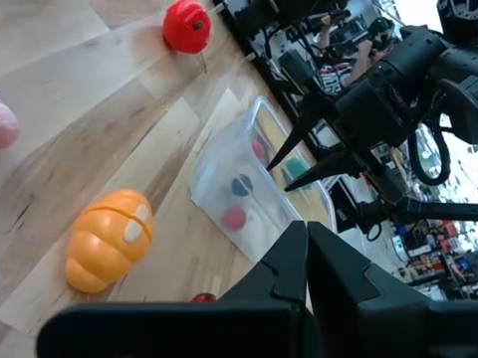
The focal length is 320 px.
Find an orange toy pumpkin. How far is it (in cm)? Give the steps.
Pixel: (113, 229)
Opposite edges: (80, 213), (132, 265)
Apparent size = sqrt((132 - 80)^2 + (265 - 213)^2) = 74 px
Actual size: about 4.3 cm
Depth = focal length * actual size / apparent size = 320 * 4.3 / 74 = 18.6 cm
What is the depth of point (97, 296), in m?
0.19
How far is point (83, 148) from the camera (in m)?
0.22
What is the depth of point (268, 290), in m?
0.06
